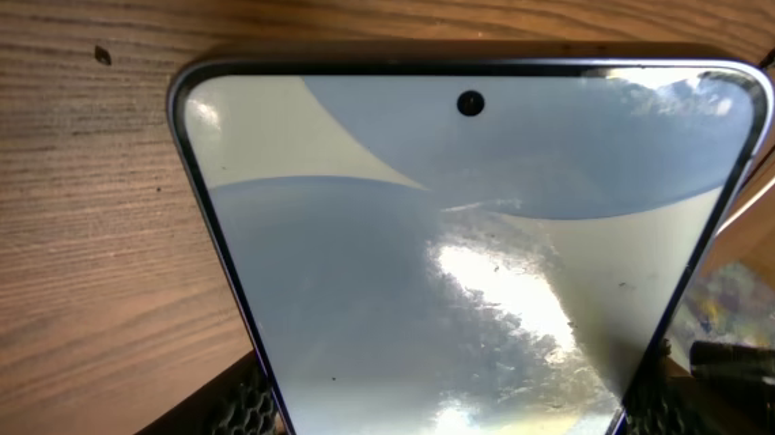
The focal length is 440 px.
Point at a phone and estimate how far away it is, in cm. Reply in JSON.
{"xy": [467, 197], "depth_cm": 6.5}
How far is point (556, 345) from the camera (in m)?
0.084
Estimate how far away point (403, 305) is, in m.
0.078
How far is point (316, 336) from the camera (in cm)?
8.3
